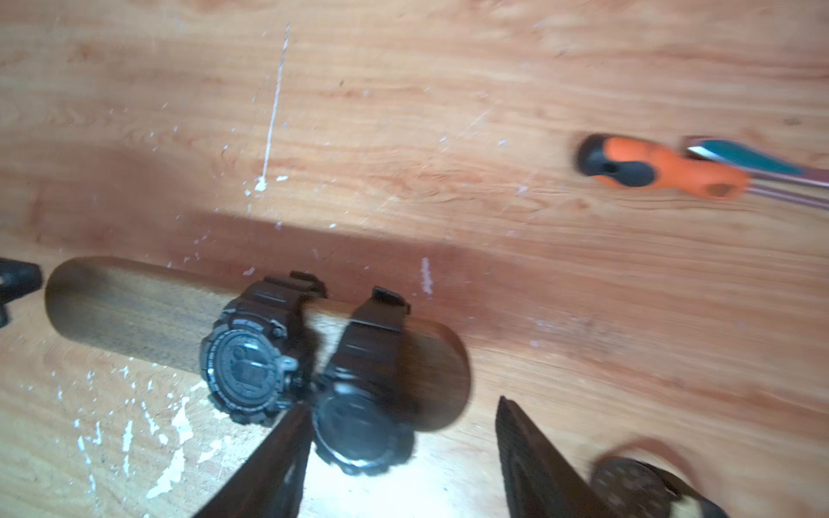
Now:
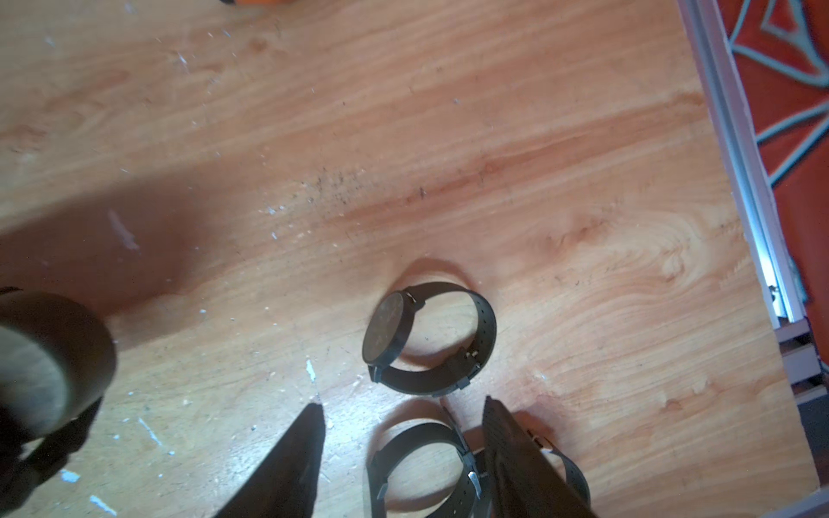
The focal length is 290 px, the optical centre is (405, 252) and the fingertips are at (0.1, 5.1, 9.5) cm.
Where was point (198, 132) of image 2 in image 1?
[511, 239]
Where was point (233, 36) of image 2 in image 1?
[566, 190]
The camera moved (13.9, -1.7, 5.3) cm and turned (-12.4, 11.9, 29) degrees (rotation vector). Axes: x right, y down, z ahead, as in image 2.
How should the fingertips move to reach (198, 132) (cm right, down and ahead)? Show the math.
Same point in image 1: (511, 239)
Lens distortion: small
Corrected for the turn = (511, 239) rotated by (12.4, -11.9, -29) degrees = (417, 143)
Parallax in x = 417 - 198 = 219 px
Pixels from centre = 417 - 405 = 12 px
Depth = (focal length · move right - pixels from centre · move ahead) / parallax = (290 · 13.9 - 12 · 5.3) / 219 = (4031 - 63.6) / 219 = 3967.4 / 219 = 18.1 cm
Right of the camera ≈ -12.9 cm
Down from the camera ≈ -7.0 cm
Offset = (right, down, depth) - fingertips = (-12.9, -7.0, 18.1) - (0.1, 5.1, 9.5) = (-13.0, -12.1, 8.6) cm
Between the fingers? no
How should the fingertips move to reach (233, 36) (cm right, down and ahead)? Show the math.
Same point in image 1: (566, 190)
Lens distortion: small
Corrected for the turn = (566, 190) rotated by (12.4, -11.9, -29) degrees = (443, 71)
Parallax in x = 443 - 233 = 210 px
Pixels from centre = 443 - 405 = 38 px
Depth = (focal length · move right - pixels from centre · move ahead) / parallax = (290 · 13.9 - 38 · 5.3) / 210 = (4031 - 201.4) / 210 = 3829.6 / 210 = 18.2 cm
Right of the camera ≈ -10.8 cm
Down from the camera ≈ -12.7 cm
Offset = (right, down, depth) - fingertips = (-10.8, -12.7, 18.2) - (0.1, 5.1, 9.5) = (-10.9, -17.8, 8.7) cm
Between the fingers? no
